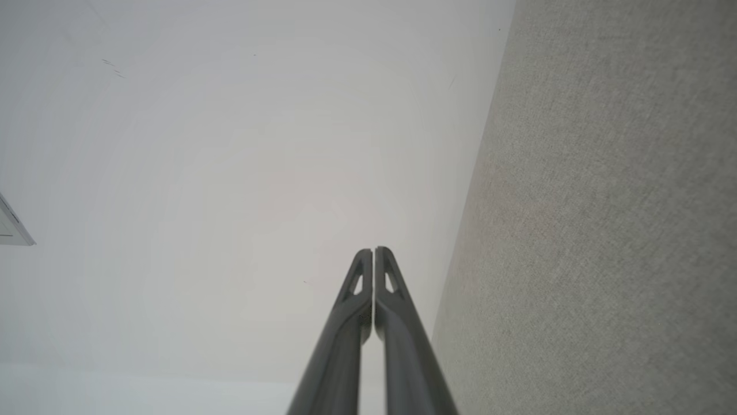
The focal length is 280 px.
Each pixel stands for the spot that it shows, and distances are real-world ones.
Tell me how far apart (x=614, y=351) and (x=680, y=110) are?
0.13 m

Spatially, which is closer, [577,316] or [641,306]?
[641,306]

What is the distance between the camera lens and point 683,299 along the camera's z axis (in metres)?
0.12

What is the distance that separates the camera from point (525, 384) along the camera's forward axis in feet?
0.75

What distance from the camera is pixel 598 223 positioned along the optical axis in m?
0.17

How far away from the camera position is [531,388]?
0.722 feet

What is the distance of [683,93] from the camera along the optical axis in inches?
4.74

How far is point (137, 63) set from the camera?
0.40 m

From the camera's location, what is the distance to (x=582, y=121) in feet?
0.60

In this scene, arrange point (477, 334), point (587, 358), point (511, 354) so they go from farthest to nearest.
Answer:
point (477, 334), point (511, 354), point (587, 358)

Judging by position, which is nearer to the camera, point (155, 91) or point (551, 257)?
point (551, 257)

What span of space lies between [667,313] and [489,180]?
0.21 metres

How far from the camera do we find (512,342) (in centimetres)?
25.1

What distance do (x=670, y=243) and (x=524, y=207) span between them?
11.9 cm

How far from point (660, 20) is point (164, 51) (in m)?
0.52

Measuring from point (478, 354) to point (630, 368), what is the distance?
198 mm

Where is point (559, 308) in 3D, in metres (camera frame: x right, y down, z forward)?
(0.132, 0.070, 0.195)

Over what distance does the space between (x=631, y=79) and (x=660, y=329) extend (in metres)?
0.13

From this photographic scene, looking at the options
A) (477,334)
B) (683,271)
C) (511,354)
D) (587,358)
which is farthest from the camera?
(477,334)

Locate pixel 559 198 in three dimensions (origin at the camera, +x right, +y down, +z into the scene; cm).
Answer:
(13.5, -0.6, 19.9)

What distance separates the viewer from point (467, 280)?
0.36 metres

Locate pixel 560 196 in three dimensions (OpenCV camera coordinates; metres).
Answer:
(0.135, -0.007, 0.198)

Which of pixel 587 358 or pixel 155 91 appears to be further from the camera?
pixel 155 91
